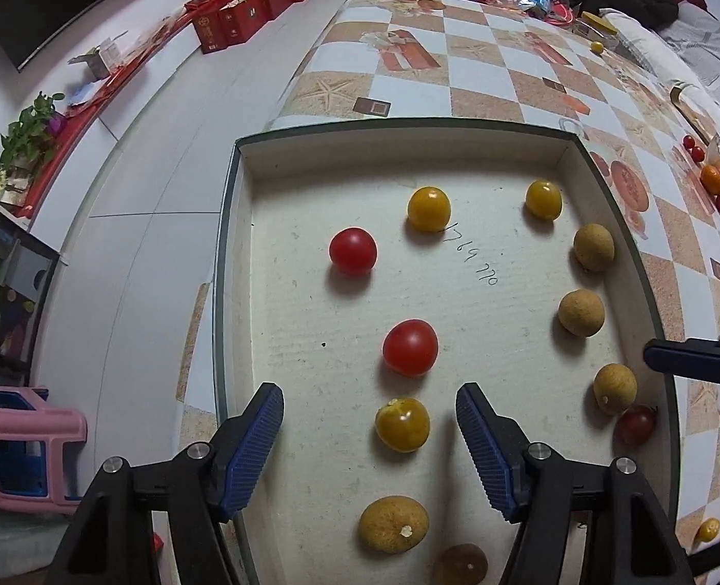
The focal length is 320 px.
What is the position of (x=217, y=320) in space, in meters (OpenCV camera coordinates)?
(-0.056, 0.011, 0.114)

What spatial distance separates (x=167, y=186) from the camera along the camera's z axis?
3.048 ft

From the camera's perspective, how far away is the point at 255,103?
1.058 m

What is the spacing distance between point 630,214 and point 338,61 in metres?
0.275

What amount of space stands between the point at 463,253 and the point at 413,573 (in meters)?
0.162

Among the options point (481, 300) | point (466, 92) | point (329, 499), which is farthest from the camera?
point (466, 92)

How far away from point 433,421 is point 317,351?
61mm

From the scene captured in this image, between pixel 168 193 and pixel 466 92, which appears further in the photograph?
pixel 168 193

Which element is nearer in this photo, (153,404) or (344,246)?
(344,246)

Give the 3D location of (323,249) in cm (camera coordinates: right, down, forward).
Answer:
(-1.8, -2.2, 15.8)

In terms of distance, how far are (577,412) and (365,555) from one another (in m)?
0.125

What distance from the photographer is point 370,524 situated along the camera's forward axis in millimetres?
95

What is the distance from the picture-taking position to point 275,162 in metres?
0.163

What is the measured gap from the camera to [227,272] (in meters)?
0.128

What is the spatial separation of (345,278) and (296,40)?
5.871 feet

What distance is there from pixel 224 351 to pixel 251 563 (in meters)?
0.087

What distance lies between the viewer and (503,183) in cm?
17.2

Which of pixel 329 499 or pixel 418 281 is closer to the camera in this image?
pixel 329 499

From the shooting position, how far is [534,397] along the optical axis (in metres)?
0.129

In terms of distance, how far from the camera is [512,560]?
41 millimetres

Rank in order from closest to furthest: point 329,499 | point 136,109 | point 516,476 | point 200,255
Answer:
point 516,476 < point 329,499 < point 200,255 < point 136,109

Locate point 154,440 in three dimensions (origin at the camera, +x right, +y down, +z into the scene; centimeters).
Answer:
(-55.4, 38.8, 64.7)

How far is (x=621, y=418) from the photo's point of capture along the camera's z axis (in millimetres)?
118
